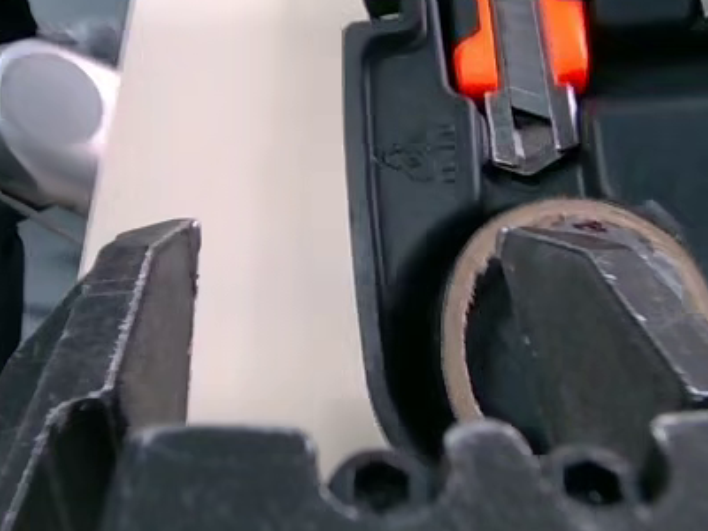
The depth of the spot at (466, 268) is 0.133m.
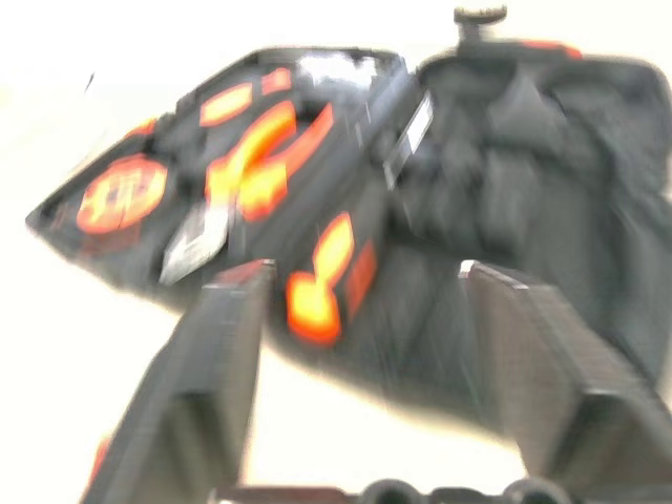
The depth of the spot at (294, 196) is 0.194m.
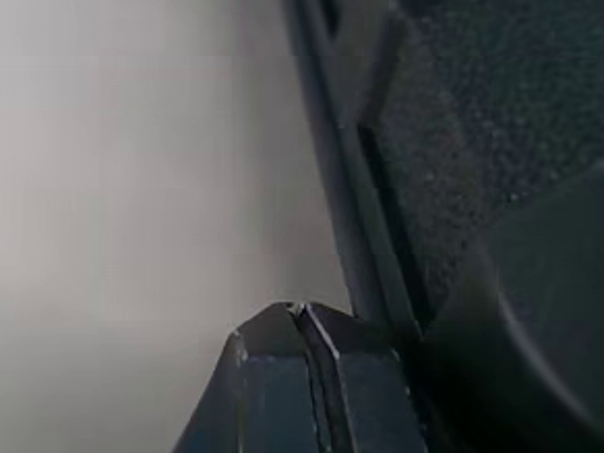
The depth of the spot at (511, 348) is 0.066m.
